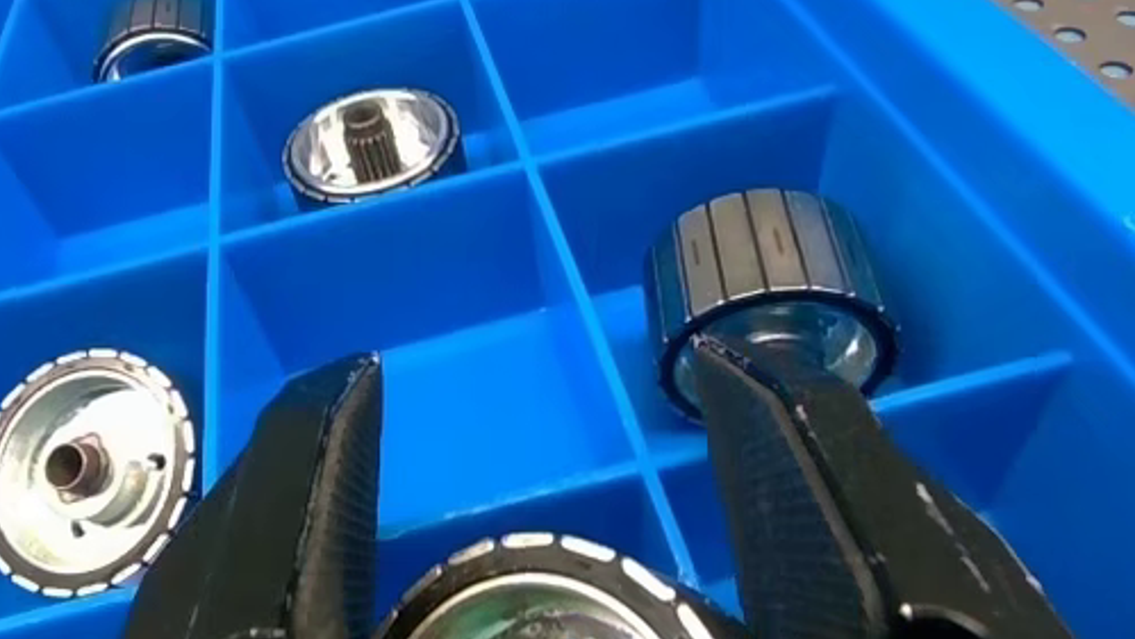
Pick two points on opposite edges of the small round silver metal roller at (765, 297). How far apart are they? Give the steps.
True size ≈ 3.3 cm
Edges: (649, 314), (877, 281)
Size in pixels = sqrt((877 - 649)^2 + (314 - 281)^2) = 230 px
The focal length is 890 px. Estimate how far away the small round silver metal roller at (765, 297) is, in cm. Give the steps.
Distance = focal length * true size / size in pixels = 890 * 3.3 / 230 = 12.8 cm
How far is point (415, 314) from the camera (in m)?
0.164
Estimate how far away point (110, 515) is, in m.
0.133
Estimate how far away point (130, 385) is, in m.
0.145
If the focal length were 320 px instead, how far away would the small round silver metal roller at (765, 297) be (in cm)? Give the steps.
Distance = focal length * true size / size in pixels = 320 * 3.3 / 230 = 4.6 cm
